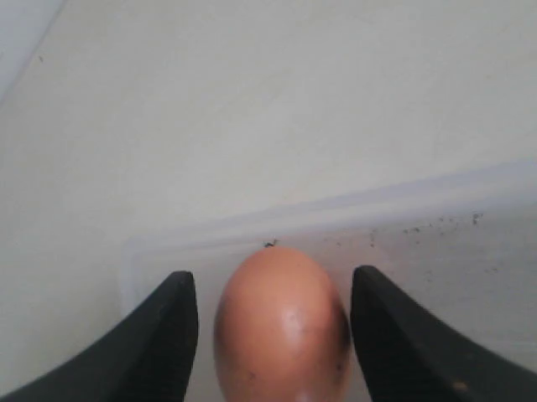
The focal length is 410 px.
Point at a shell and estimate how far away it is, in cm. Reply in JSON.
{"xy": [280, 335], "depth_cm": 10.5}
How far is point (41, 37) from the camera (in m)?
0.302
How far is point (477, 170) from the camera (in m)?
0.123
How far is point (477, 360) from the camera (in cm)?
7.1
